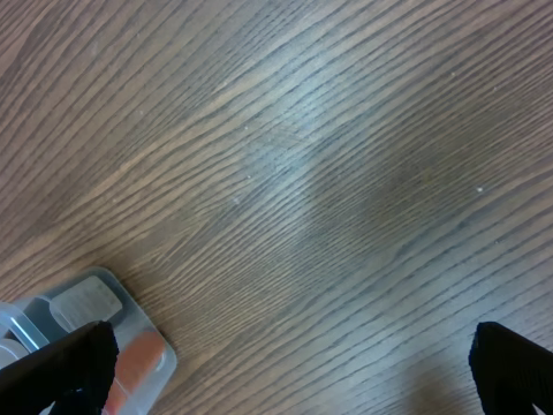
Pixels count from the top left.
1. Is the white cap on the left or right of the gripper as seen in the photo?
left
2. What's the remaining forward stroke to the white cap? (Unit: mm) No need to be exact.
90
